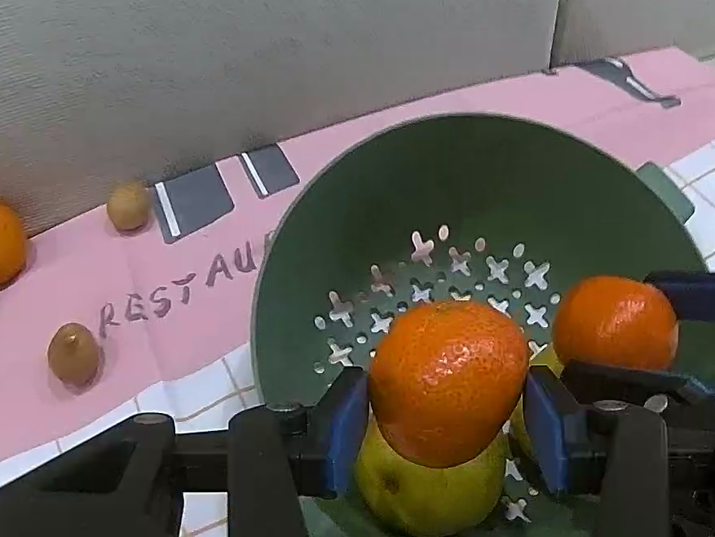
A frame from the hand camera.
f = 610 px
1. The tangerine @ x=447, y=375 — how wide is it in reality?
approx. 0.032 m
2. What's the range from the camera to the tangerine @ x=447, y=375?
approx. 0.124 m
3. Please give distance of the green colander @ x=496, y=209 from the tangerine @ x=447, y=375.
approx. 0.169 m
